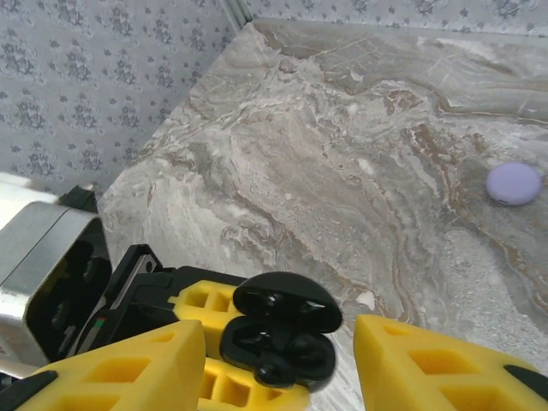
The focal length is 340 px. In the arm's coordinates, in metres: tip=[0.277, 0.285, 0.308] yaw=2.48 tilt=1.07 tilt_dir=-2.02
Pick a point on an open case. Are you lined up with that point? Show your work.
Open case: pixel (286, 299)
Spot straight below the gripper: (324, 359)
Offset right in the image ≈ -0.011 m
Offset up in the image ≈ 0.023 m
Image right, in the arm's axes = (cos(yaw), sin(yaw)) = (cos(2.48), sin(2.48)) = (-0.789, 0.614)
Image up, in the arm's axes = (-sin(yaw), cos(yaw)) = (-0.614, -0.789)
Move = offset right × image right + offset up × image up = -0.011 × (-0.789, 0.614) + 0.023 × (-0.614, -0.789) = (-0.005, -0.025) m
New position = tip + move = (0.277, 0.285) + (-0.005, -0.025) = (0.272, 0.260) m
Length of the move = √((-0.005)² + (-0.025)²) = 0.025 m
Lined up (within 0.02 m)? 0.025 ≥ 0.02, so no
